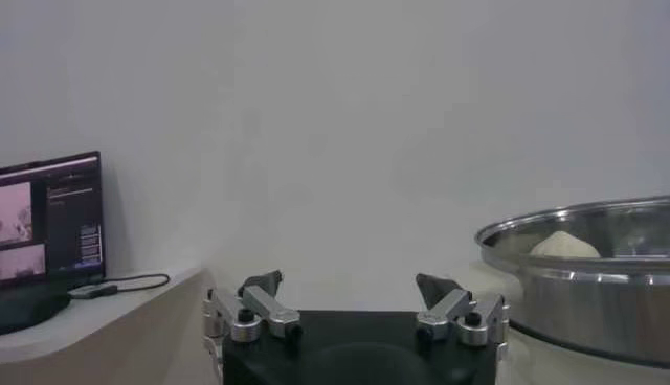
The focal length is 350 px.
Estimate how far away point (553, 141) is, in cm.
62.2
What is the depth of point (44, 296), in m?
0.448
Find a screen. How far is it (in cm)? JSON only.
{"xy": [47, 230], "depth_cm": 67.8}
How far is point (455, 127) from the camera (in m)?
0.645
